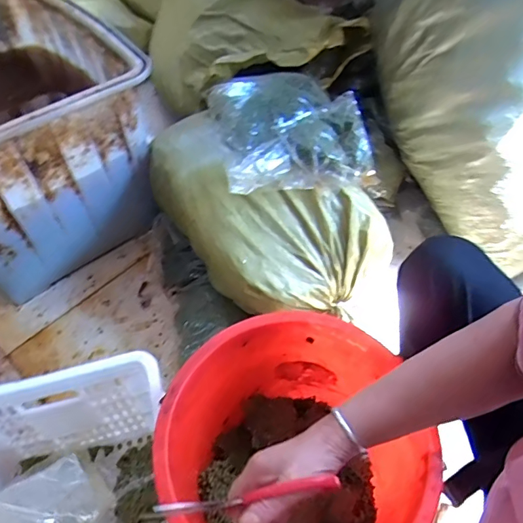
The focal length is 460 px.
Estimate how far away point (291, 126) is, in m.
0.892
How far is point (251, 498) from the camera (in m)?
0.394
